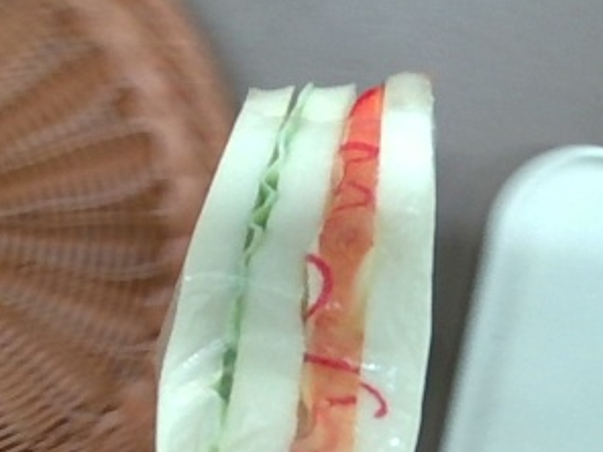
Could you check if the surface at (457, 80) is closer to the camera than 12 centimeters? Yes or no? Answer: no
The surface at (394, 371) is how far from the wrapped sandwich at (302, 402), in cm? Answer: 1.7 centimeters
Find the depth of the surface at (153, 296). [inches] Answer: 12.0 inches
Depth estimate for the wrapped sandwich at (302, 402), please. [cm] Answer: 13.8 centimeters
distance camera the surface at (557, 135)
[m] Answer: 0.300 meters
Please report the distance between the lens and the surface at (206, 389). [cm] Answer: 14.2 centimeters
